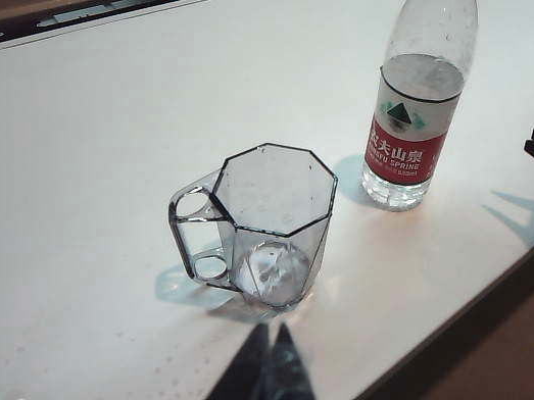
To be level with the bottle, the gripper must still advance 251 mm.
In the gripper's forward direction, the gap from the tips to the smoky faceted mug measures 216 mm.
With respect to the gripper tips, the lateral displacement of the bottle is 84 mm right.
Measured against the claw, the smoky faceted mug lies left.
